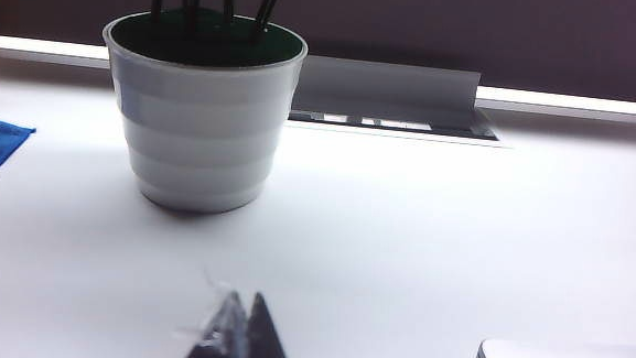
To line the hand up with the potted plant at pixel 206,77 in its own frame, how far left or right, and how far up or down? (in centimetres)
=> Left by 5.2 cm, down by 6.5 cm
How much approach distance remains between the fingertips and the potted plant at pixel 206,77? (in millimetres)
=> Around 245 mm
